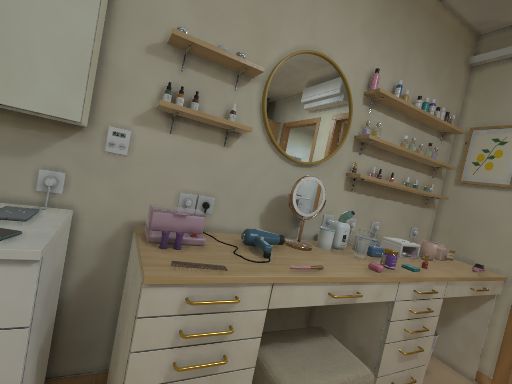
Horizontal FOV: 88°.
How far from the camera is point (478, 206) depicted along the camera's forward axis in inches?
78.05

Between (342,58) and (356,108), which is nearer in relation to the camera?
(342,58)

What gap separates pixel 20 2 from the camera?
2.558ft

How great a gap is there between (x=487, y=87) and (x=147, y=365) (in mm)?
2776

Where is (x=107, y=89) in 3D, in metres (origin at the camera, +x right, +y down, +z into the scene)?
(-0.596, -0.411, 1.069)

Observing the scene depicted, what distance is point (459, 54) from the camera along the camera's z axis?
6.810 ft

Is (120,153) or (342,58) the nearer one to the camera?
(120,153)

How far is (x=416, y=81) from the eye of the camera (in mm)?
1894

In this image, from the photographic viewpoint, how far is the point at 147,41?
1.108 meters

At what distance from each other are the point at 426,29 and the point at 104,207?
7.598 feet

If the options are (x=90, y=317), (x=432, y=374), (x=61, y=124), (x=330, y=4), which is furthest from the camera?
(x=432, y=374)

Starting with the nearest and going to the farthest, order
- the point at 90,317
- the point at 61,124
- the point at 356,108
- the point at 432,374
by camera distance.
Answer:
the point at 61,124, the point at 90,317, the point at 356,108, the point at 432,374

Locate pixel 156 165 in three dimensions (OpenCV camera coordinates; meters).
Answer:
(-0.445, -0.119, 1.191)

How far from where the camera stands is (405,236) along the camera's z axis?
208.8cm

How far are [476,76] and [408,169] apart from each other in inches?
38.75

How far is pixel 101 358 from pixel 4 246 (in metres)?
0.859

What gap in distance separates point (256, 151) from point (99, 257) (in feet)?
2.872

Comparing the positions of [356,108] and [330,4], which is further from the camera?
[356,108]

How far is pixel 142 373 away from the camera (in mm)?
751

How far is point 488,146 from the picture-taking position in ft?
6.475

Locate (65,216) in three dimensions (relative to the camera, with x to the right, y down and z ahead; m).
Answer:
(-0.685, 0.088, 0.958)

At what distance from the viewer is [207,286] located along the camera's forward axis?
804 millimetres

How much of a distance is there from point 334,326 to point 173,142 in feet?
4.355
